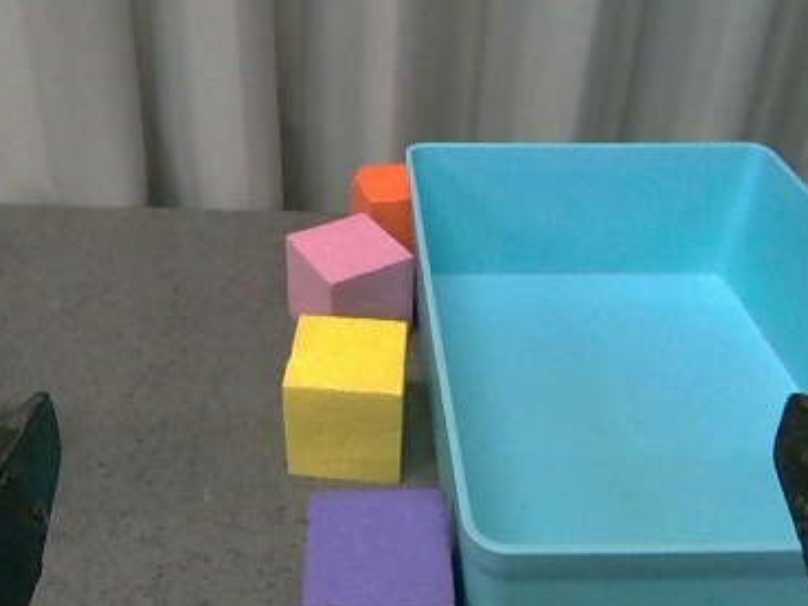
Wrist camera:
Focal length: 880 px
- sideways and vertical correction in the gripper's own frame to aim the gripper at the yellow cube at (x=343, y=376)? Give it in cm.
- The sideways and vertical offset from the gripper's axis to the yellow cube at (x=343, y=376) is 0.1 cm to the left and 21.5 cm down.
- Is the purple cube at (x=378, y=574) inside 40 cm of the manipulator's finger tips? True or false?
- True.
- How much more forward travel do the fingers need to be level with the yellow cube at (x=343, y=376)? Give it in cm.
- Roughly 26.3 cm ahead of the tips.
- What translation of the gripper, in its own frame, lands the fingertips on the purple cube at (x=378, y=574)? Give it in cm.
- Go 1.1 cm to the right, 22.1 cm down and 15.1 cm forward.
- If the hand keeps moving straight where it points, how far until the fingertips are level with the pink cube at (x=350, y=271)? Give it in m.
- That'd be 0.362 m.
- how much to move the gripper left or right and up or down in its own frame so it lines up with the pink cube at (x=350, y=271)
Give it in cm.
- Aligning the claw with the pink cube at (x=350, y=271) in the end effector's frame takes 0.4 cm to the right and 21.7 cm down.
